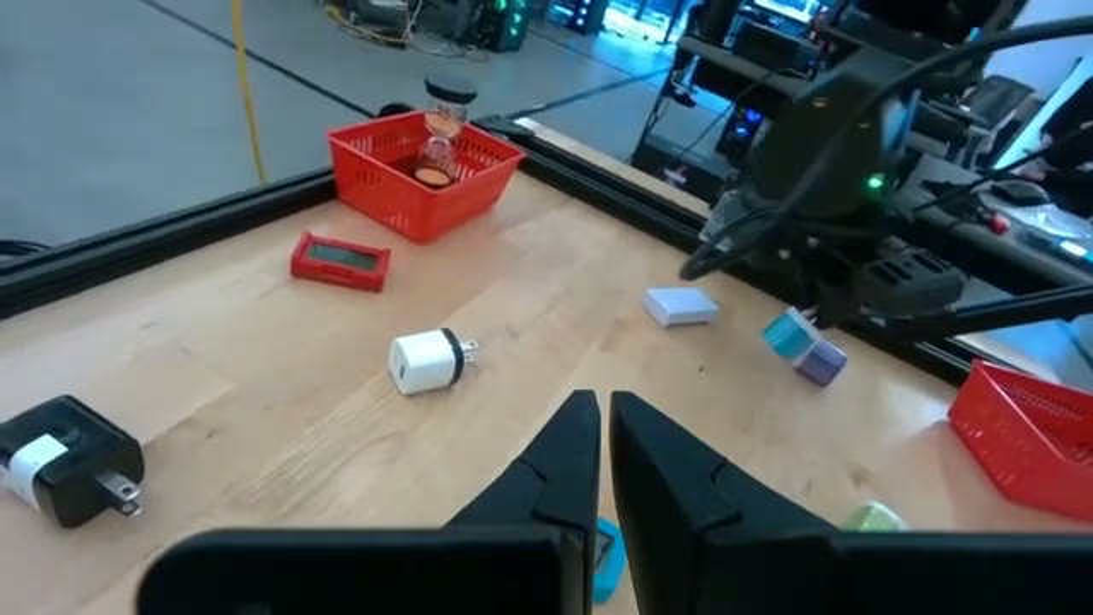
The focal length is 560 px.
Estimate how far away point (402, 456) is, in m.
0.288
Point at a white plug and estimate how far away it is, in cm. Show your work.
Position in the image: (431, 356)
Edge pixels: (428, 333), (439, 386)
Size in the image = sqrt((439 - 428)^2 + (386 - 333)^2) = 54 px
True size ≈ 3.2 cm
Depth = focal length * true size / size in the image = 560 * 3.2 / 54 = 33.2 cm
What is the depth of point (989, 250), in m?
0.774
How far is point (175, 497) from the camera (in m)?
0.236
